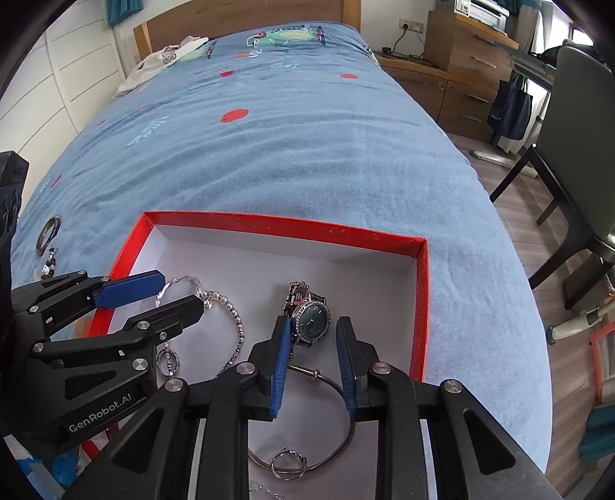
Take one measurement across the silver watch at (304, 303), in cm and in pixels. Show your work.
True size ≈ 3.6 cm
Edge pixels: (298, 282), (315, 341)
Size in the image = √((315 - 298)² + (341 - 282)²) = 61 px
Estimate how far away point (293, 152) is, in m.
0.221
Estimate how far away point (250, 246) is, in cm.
15.6
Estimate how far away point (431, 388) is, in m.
0.069
